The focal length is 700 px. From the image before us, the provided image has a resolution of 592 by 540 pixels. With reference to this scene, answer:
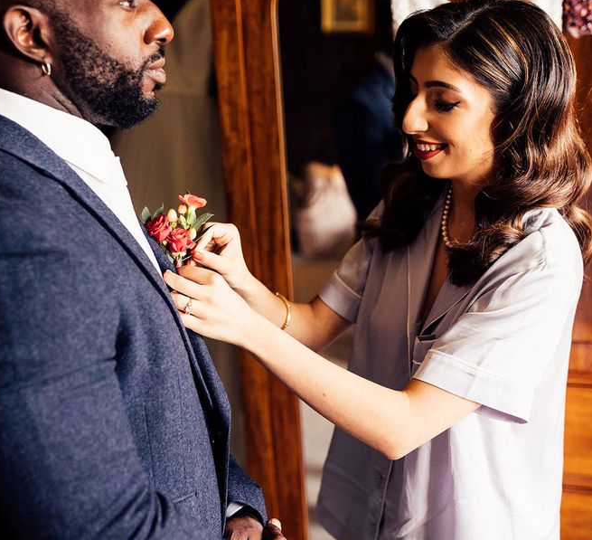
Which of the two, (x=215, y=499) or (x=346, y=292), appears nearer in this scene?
(x=215, y=499)

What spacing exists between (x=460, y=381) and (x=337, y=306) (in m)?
0.47

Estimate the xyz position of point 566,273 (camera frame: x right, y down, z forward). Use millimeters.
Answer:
(460, 6, 1191)

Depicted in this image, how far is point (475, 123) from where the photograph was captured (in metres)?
1.23

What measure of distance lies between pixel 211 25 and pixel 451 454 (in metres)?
1.13

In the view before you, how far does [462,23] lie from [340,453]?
93 centimetres

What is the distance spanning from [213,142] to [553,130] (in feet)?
3.07

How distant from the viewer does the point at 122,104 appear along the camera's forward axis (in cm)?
90

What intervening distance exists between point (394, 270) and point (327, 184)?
53 centimetres

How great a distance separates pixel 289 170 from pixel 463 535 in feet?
3.31

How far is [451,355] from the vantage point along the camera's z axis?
1.16 meters

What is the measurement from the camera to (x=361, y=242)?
1.56m

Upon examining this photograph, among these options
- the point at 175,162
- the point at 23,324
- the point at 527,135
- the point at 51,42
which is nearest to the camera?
the point at 23,324

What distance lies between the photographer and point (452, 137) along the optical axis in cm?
124

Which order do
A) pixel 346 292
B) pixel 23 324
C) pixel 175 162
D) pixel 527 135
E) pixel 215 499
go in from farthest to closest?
pixel 175 162 → pixel 346 292 → pixel 527 135 → pixel 215 499 → pixel 23 324

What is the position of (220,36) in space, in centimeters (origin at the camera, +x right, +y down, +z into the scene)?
(-18, -56, 168)

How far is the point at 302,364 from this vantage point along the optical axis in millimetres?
1129

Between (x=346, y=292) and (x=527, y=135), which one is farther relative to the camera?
(x=346, y=292)

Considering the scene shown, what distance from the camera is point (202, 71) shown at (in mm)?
1853

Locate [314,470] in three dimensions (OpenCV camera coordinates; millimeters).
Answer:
(58, 612, 2148)

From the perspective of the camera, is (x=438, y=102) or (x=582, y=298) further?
(x=582, y=298)

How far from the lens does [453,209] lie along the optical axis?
1.43 m

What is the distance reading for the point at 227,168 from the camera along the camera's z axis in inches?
69.7
